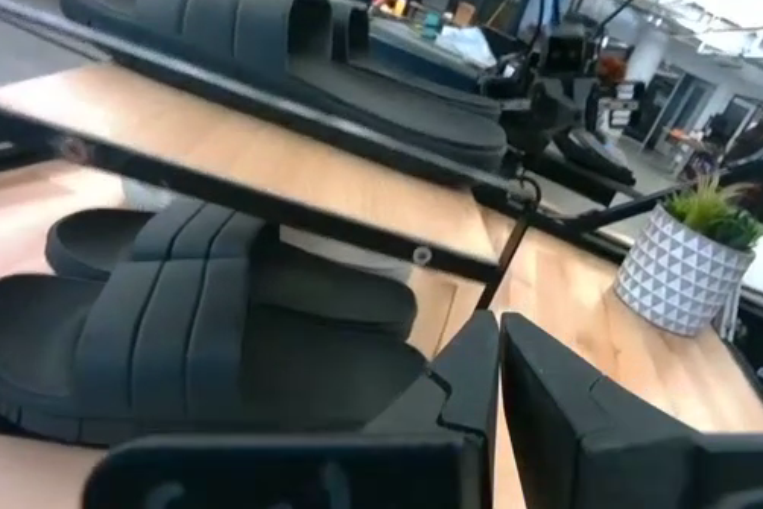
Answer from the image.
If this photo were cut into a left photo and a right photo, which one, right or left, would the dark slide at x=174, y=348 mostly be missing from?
right
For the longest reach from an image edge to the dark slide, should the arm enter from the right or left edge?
right
